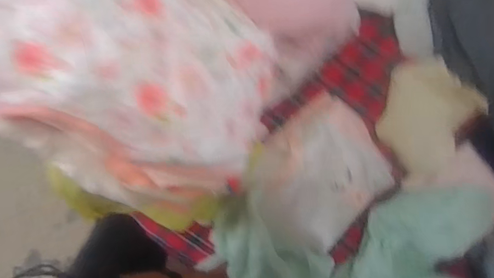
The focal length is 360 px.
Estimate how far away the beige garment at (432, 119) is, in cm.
59.5
